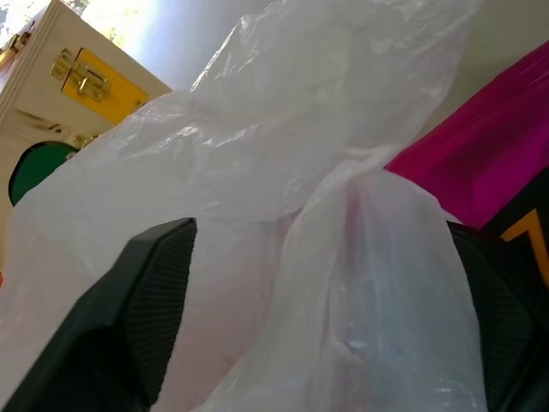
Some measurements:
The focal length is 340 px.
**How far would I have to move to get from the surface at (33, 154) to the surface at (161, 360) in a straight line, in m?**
I get 0.26 m.

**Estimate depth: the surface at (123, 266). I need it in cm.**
Estimated at 7 cm.

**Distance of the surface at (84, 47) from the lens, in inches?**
Its depth is about 12 in.

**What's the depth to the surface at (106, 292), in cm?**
6 cm or so.

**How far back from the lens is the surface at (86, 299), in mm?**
About 66 mm from the camera.

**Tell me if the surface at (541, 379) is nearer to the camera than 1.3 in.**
no

